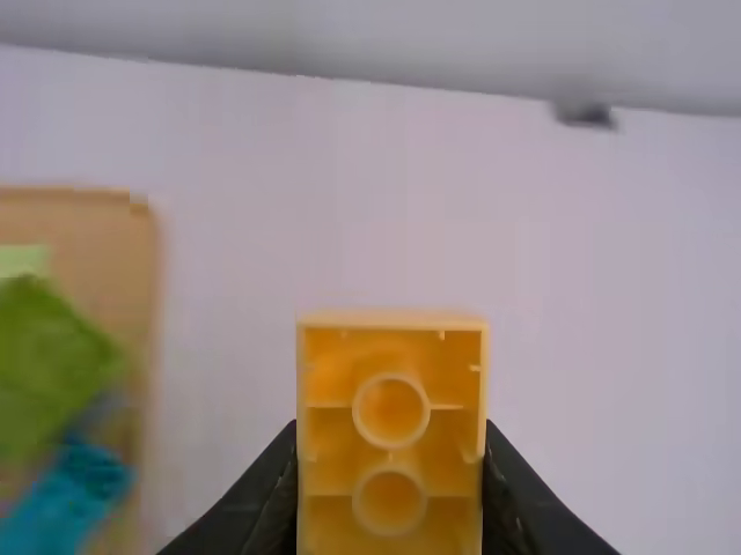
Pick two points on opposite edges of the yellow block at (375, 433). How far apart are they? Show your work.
Real span ≈ 3.2 cm
Opposite edges: (298, 433), (484, 433)
Apparent span = 484 - 298 = 186 px
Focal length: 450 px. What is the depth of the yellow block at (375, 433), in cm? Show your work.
Distance = focal length × real span / apparent span = 450 × 3.2 / 186 = 7.7 cm
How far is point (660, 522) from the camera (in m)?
0.268
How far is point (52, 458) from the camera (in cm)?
19.7
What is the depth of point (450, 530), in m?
0.078
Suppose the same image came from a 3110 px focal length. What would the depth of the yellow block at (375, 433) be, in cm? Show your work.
Distance = focal length × real span / apparent span = 3110 × 3.2 / 186 = 53.5 cm
